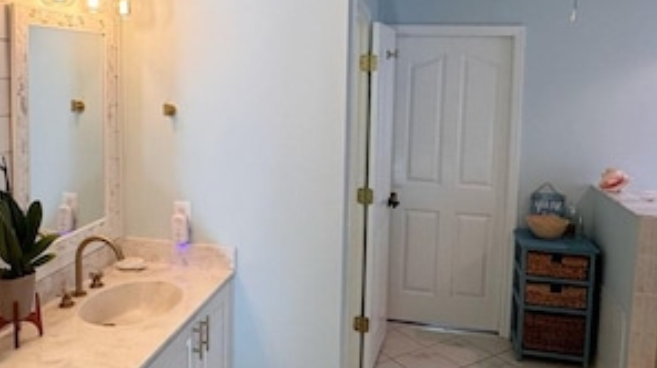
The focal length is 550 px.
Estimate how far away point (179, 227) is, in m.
2.426
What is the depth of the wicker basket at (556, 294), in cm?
330.7
